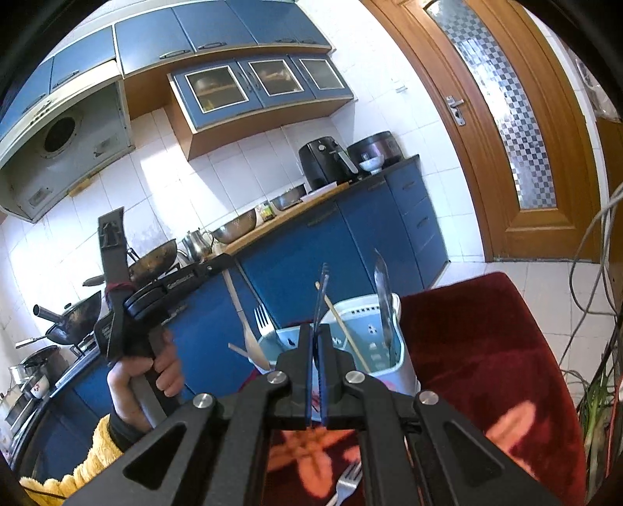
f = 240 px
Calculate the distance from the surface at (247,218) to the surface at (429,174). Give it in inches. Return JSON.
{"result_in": 45.7}
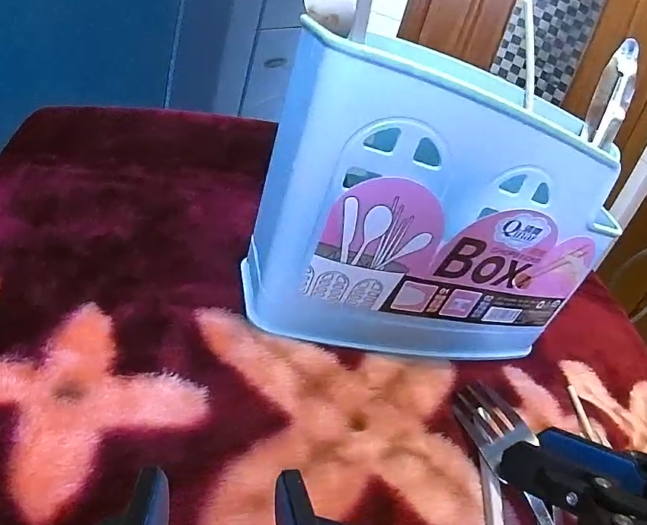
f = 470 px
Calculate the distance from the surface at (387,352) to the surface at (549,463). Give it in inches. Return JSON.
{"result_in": 4.0}
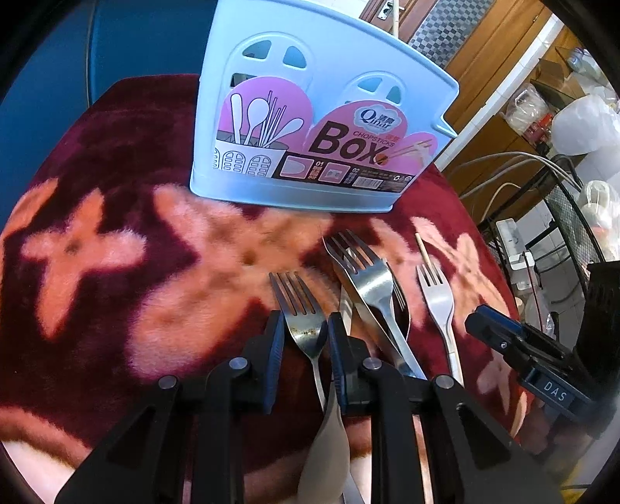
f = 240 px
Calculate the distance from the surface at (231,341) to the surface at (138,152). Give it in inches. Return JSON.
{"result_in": 6.9}
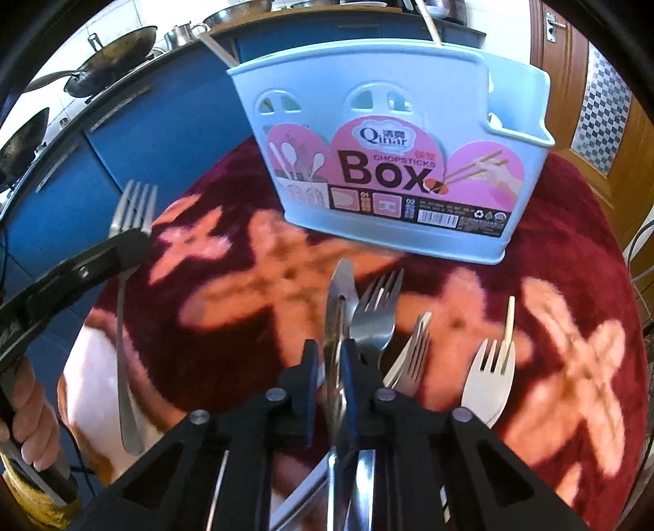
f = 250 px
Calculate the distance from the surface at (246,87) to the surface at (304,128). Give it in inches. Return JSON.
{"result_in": 1.9}
